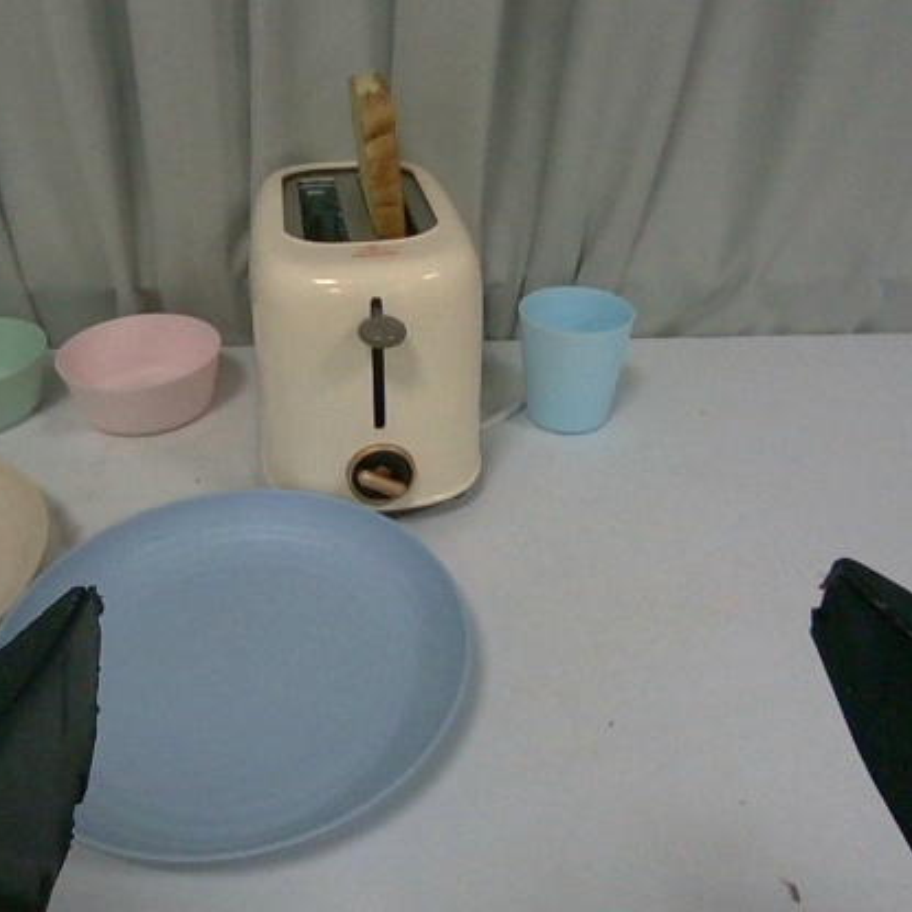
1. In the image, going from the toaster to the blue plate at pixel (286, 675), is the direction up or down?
down
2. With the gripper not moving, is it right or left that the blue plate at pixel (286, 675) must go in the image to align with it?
right
